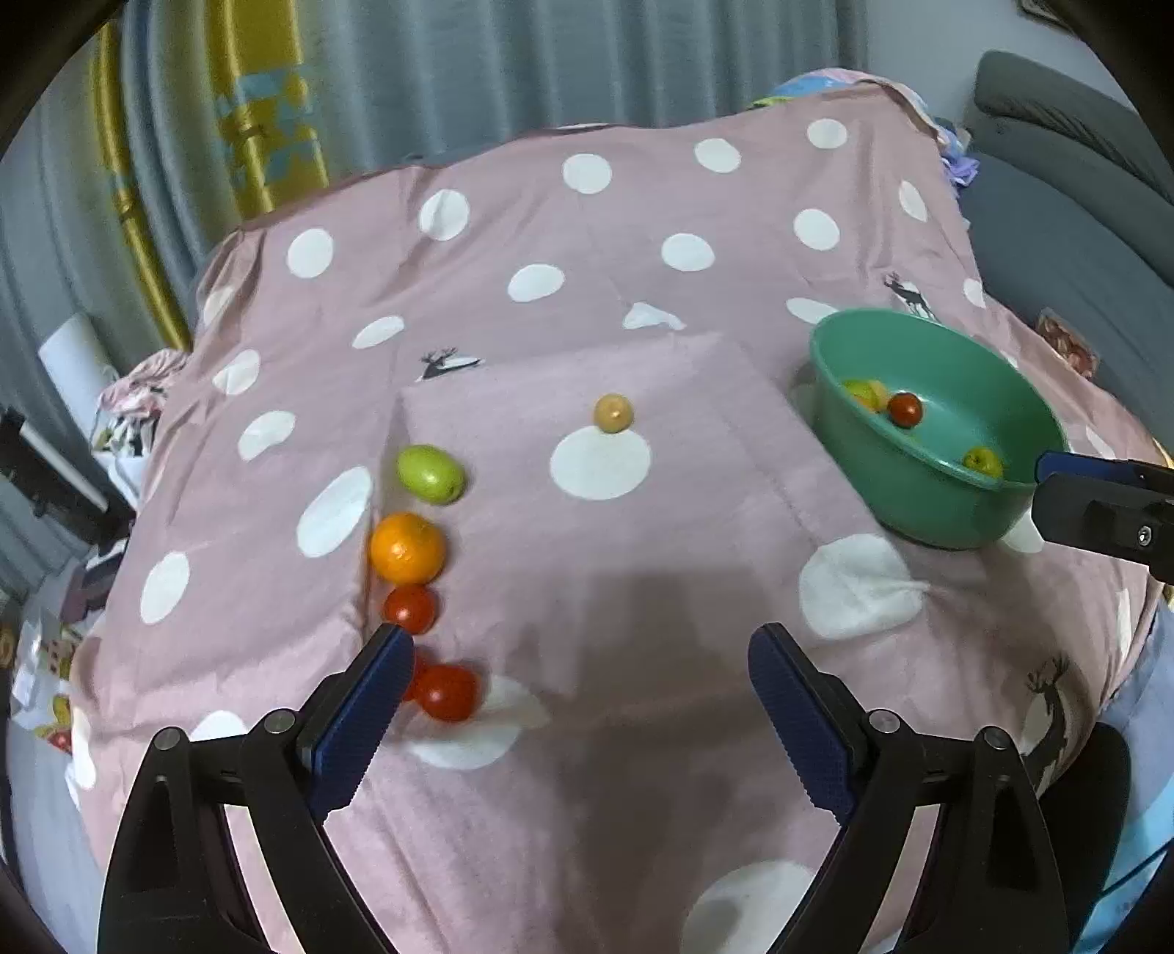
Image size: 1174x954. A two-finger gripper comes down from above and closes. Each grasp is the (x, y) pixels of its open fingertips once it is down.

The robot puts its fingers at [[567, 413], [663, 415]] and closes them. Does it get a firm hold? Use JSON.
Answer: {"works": true}

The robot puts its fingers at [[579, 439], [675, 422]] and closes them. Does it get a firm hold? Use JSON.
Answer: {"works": false, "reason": "misses"}

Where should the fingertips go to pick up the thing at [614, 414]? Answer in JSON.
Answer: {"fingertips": [[566, 420], [661, 411]]}

